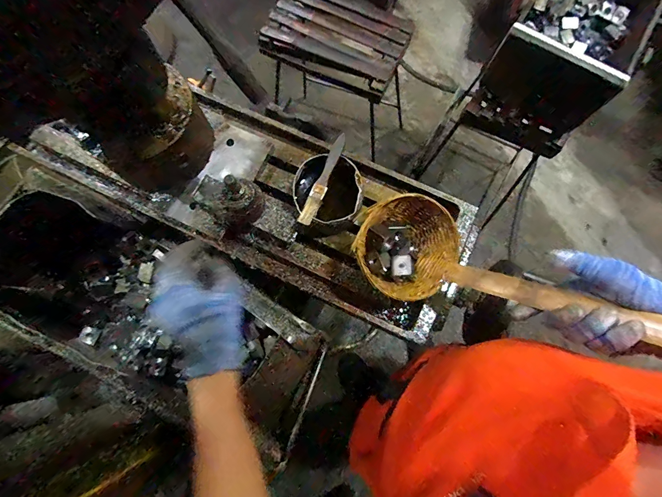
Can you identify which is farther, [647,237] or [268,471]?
[647,237]

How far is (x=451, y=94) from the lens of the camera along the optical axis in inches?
63.12

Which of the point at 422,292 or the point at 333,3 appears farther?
the point at 333,3

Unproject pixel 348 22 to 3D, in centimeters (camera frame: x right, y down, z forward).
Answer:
(5.2, -65.9, 99.0)

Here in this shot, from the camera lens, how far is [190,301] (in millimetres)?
318

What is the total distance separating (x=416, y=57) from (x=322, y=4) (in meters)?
0.829

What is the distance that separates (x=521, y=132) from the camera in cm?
83.9

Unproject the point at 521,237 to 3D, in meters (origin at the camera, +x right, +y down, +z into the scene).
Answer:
(0.833, -0.049, 1.484)

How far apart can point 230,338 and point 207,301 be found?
0.042 m

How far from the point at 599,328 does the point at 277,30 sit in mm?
1065

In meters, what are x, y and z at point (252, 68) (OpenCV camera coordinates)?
(-0.361, -0.828, 1.563)

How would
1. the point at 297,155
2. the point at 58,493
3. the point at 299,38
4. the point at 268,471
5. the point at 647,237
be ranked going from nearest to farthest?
the point at 58,493, the point at 268,471, the point at 297,155, the point at 299,38, the point at 647,237

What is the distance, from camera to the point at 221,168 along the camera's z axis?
0.537 meters

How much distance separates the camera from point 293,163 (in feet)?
1.862

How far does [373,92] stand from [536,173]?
98.0 centimetres

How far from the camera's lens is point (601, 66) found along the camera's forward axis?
2.107 feet

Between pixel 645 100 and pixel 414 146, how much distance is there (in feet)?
3.525

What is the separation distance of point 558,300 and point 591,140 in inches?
69.71

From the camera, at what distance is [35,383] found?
419 millimetres

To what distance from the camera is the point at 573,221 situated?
147.6 centimetres

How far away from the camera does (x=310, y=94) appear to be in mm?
1506

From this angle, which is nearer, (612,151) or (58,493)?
(58,493)

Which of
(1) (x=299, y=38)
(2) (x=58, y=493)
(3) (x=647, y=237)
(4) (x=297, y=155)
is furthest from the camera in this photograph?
(3) (x=647, y=237)
